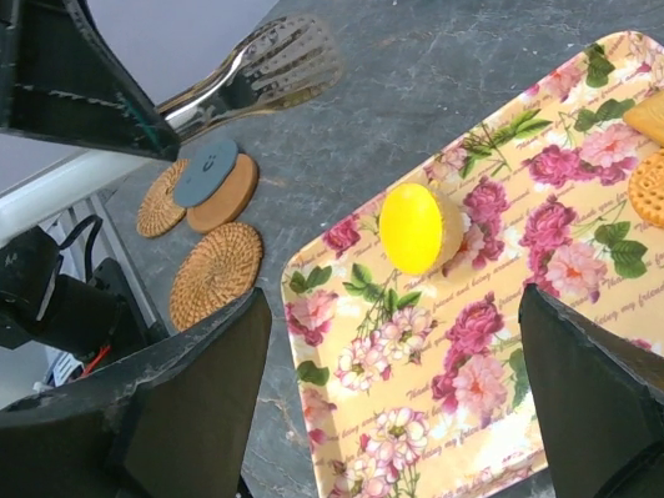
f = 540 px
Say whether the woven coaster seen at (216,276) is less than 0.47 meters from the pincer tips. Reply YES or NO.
YES
